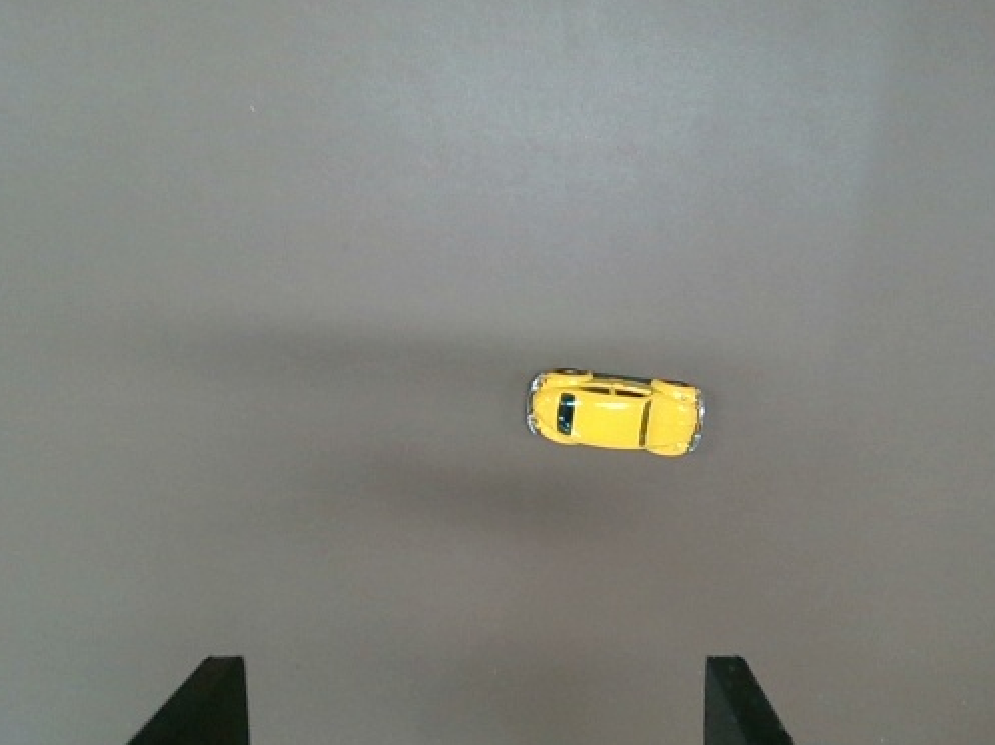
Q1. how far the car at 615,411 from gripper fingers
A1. 0.325 metres away.

